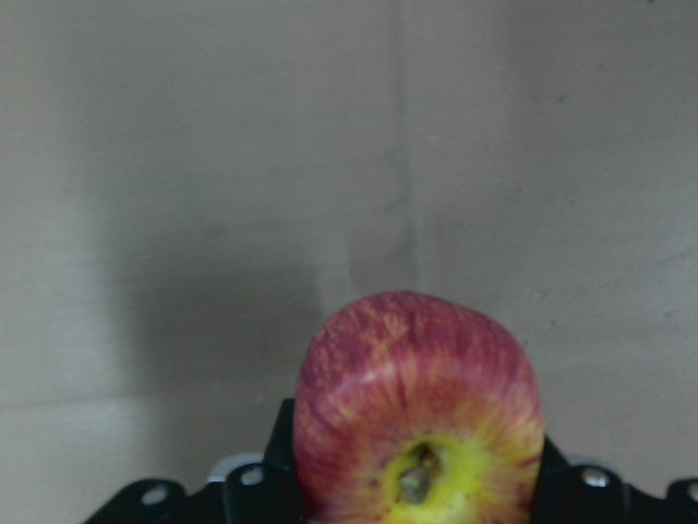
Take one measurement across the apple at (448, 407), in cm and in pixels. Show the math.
Real size ≈ 5.9 cm
Endpoints: (295, 407), (540, 407)
Size in pixels = 540 - 295 = 245 px
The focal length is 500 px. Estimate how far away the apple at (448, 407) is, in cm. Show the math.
Depth = focal length × real size / size in pixels = 500 × 5.9 / 245 = 12.0 cm
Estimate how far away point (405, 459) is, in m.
0.12
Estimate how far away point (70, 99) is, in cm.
18.0
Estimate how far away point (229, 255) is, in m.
0.19
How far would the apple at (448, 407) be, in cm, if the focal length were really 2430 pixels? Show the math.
Depth = focal length × real size / size in pixels = 2430 × 5.9 / 245 = 58.5 cm
